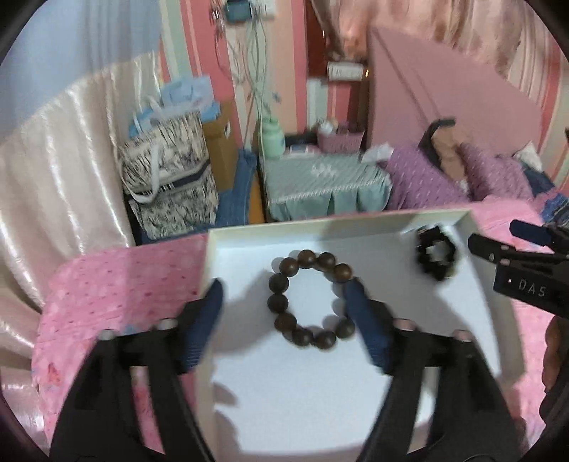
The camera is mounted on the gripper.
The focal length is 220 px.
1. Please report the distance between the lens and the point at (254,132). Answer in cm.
About 88.1 centimeters
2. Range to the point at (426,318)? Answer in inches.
About 6.9 inches
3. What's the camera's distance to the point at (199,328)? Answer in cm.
About 7.6 centimeters
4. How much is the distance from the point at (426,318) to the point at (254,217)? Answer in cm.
About 60.2 centimeters
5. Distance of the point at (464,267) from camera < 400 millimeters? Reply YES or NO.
YES
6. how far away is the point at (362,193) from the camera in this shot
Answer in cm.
About 75.2 centimeters
